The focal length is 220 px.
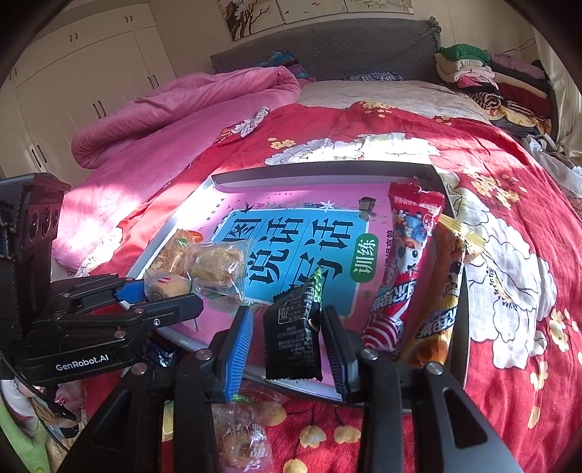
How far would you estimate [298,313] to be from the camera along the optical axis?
11.6 cm

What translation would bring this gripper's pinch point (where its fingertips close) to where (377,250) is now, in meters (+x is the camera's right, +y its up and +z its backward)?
(0.073, 0.040, -0.046)

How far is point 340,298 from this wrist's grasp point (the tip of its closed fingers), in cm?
4.6

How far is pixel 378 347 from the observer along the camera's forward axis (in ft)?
0.361

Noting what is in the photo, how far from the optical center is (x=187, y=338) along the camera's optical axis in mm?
161

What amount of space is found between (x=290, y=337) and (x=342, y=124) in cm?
47.1

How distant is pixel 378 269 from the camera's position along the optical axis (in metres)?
0.163

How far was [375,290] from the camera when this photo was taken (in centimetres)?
15.3

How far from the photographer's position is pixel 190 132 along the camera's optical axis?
1.575 ft

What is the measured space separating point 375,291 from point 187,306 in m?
0.134

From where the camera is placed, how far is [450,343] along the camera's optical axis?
0.309ft

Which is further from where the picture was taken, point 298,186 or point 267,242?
point 298,186

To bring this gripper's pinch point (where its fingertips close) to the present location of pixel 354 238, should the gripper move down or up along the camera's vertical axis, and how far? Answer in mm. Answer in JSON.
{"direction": "up", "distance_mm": 51}

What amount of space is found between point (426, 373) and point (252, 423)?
0.299ft

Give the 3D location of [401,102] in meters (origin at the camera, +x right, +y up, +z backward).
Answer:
(0.384, 0.517, -0.558)

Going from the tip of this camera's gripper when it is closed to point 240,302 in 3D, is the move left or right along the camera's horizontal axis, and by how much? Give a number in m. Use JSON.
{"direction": "left", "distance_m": 0.041}

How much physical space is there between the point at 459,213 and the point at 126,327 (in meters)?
0.284

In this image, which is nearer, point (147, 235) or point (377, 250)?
point (377, 250)

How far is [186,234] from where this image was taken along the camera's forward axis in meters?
0.229

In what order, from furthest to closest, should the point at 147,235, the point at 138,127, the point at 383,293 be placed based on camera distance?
the point at 138,127, the point at 147,235, the point at 383,293

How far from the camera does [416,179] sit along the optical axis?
0.201m

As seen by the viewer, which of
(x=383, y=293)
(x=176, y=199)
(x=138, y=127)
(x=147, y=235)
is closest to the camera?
(x=383, y=293)

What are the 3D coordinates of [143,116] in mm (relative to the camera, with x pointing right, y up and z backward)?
(-503, 479, -544)

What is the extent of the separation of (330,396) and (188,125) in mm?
691

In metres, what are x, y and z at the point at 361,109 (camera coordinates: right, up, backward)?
(0.184, 0.365, -0.453)

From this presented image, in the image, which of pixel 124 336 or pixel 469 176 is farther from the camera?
pixel 469 176

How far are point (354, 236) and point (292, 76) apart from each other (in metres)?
0.914
